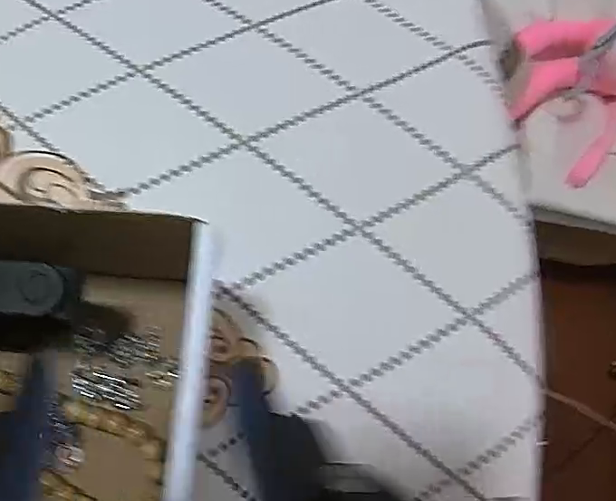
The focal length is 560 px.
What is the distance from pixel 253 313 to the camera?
226 millimetres

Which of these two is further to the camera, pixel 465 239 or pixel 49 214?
pixel 465 239

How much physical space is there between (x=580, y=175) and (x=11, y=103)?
1.817ft

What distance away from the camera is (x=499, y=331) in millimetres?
240

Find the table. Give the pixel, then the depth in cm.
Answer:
(235,68), 25.8 cm

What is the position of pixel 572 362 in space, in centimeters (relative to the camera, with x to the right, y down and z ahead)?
(37.9, 15.2, 71.1)

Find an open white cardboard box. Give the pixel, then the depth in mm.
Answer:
(187, 383), 146 mm

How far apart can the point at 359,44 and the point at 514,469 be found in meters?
0.213

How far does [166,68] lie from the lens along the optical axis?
0.829ft

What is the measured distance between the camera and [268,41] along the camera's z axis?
26.5 cm

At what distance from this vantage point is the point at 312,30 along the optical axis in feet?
0.889

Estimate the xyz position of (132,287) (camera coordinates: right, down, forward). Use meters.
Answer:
(-0.071, 0.015, 0.218)

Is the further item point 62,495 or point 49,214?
point 62,495

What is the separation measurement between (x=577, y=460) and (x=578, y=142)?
0.413m

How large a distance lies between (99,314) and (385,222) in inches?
5.05

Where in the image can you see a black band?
[10, 293]

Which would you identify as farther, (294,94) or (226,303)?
(294,94)

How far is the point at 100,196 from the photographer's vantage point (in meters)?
0.229

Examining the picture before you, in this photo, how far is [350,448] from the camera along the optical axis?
0.217 metres

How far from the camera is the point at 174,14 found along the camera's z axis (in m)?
0.262
